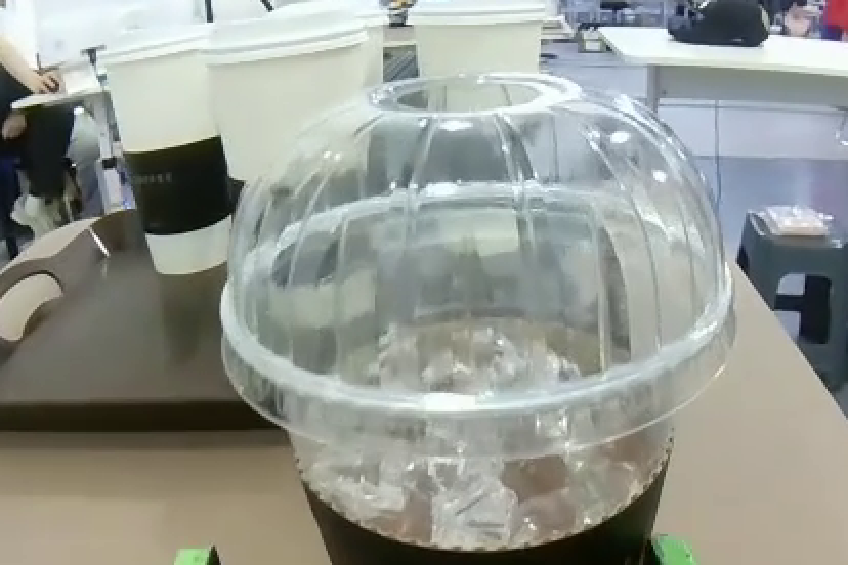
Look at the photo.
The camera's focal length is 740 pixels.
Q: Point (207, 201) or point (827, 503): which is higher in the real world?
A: point (207, 201)
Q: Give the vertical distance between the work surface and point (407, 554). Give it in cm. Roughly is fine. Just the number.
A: 11
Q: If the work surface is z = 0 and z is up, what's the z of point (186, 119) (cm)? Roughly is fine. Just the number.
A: 11
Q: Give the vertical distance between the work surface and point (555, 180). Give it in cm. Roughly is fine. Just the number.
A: 17
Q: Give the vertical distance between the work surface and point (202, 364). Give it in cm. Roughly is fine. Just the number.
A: 0
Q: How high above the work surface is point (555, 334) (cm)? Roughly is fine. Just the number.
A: 15
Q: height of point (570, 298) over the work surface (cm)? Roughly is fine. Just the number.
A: 16
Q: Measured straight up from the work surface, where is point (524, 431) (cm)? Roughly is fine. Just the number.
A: 14
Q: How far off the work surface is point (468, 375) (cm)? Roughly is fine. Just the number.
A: 15
